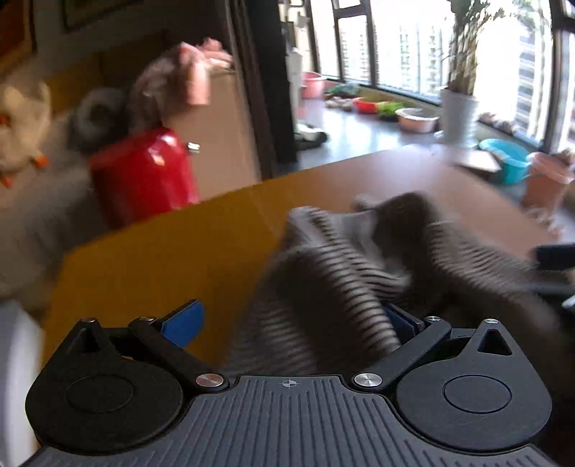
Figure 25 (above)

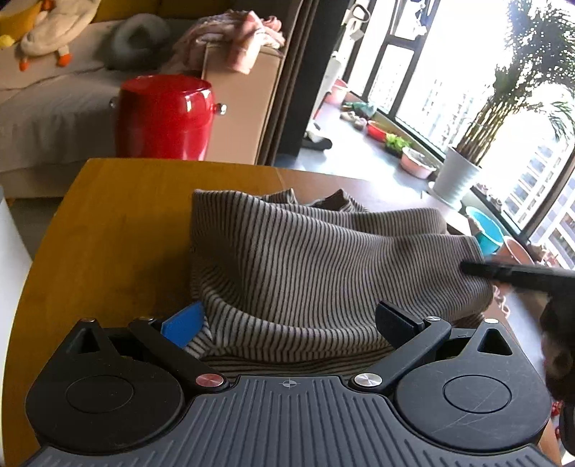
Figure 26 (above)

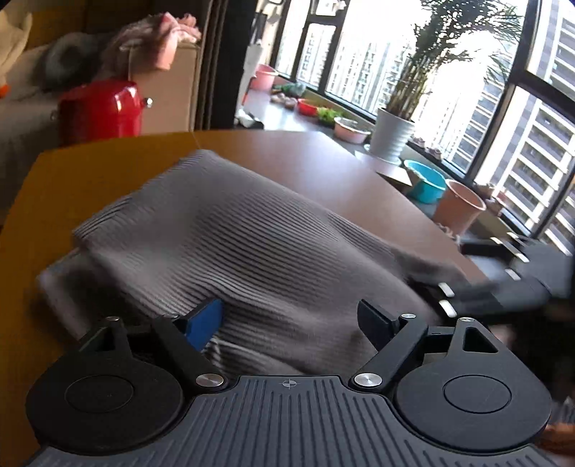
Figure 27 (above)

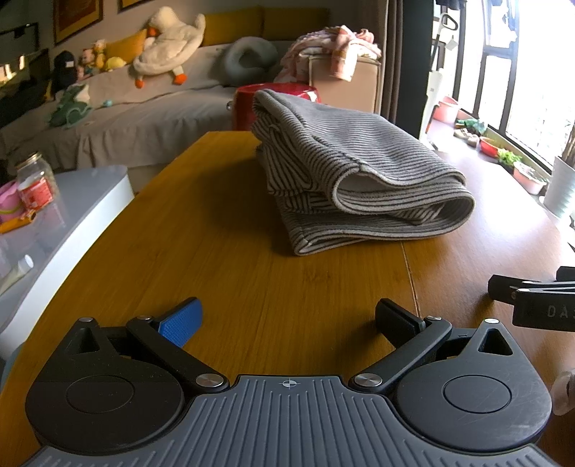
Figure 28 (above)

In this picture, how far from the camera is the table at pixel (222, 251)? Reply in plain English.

Relative to the camera, the table at pixel (222, 251) sits at a depth of 19.4cm.

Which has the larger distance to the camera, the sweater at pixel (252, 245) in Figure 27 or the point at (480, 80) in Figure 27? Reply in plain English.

Comparing the sweater at pixel (252, 245) in Figure 27 with the point at (480, 80) in Figure 27, the object at greater depth is the point at (480, 80) in Figure 27.

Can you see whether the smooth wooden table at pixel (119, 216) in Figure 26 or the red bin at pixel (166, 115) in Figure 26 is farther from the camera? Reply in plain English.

Comparing the red bin at pixel (166, 115) in Figure 26 and the smooth wooden table at pixel (119, 216) in Figure 26, the more distant object is the red bin.

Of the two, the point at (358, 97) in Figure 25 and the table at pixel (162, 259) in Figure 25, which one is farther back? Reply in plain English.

Ranking the point at (358, 97) in Figure 25 and the table at pixel (162, 259) in Figure 25 by depth, the farther comes out as the point at (358, 97) in Figure 25.

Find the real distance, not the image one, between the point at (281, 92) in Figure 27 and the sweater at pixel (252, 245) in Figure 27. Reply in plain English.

The actual distance between the point at (281, 92) in Figure 27 and the sweater at pixel (252, 245) in Figure 27 is close to 339.7cm.

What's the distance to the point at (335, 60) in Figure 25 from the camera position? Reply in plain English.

The point at (335, 60) in Figure 25 is at a depth of 295.1cm.

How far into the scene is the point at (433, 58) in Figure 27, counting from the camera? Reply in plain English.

The point at (433, 58) in Figure 27 lies at roughly 136.5cm from the camera.

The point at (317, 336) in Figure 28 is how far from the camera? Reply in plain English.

The depth of the point at (317, 336) in Figure 28 is 14.1cm.

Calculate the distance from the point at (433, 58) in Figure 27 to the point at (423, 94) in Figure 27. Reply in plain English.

The straight-line distance between the point at (433, 58) in Figure 27 and the point at (423, 94) in Figure 27 is 29.8cm.

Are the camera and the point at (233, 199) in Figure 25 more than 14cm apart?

Yes

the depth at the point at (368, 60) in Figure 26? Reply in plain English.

The point at (368, 60) in Figure 26 is at a depth of 295.6cm.

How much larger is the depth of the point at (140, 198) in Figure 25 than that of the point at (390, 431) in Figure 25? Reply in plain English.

Relative to the camera, the point at (140, 198) in Figure 25 is deeper than the point at (390, 431) in Figure 25 by 45.7cm.

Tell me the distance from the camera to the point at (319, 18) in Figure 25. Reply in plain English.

Measured from the camera, the point at (319, 18) in Figure 25 is 271.9cm away.

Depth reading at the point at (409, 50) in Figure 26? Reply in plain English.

Relative to the camera, the point at (409, 50) in Figure 26 sits at a depth of 226.2cm.

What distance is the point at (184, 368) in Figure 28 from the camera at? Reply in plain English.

The camera sees the point at (184, 368) in Figure 28 at a depth of 6.9cm.

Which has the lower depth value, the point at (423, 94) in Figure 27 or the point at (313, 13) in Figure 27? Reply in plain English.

Between the point at (423, 94) in Figure 27 and the point at (313, 13) in Figure 27, the one more in the foreground is the point at (423, 94) in Figure 27.

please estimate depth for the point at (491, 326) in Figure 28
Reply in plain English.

The point at (491, 326) in Figure 28 sits 7.5cm from the camera.

